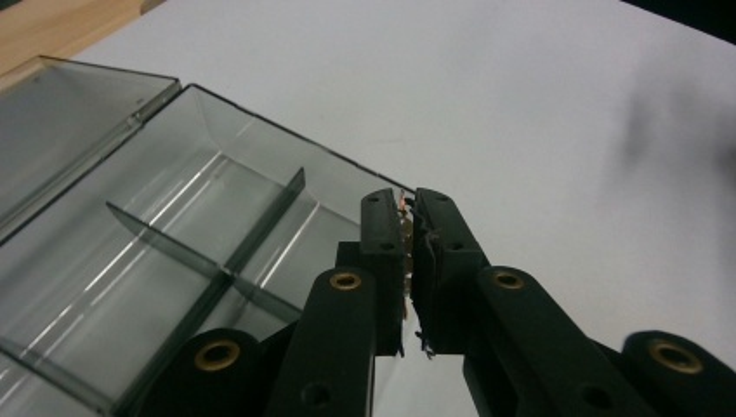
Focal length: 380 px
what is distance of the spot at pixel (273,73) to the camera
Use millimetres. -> That's 248 mm.
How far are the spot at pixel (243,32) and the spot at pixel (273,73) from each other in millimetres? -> Roughly 47 mm.
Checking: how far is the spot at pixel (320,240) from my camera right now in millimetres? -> I'd estimate 189 mm.
